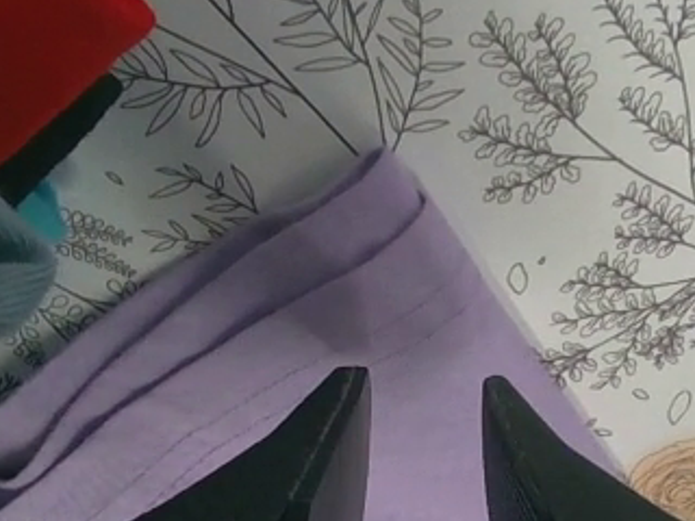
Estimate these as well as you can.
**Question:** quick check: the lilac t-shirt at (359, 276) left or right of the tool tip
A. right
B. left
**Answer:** B

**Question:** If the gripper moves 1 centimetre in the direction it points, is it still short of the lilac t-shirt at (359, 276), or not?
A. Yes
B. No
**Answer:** A

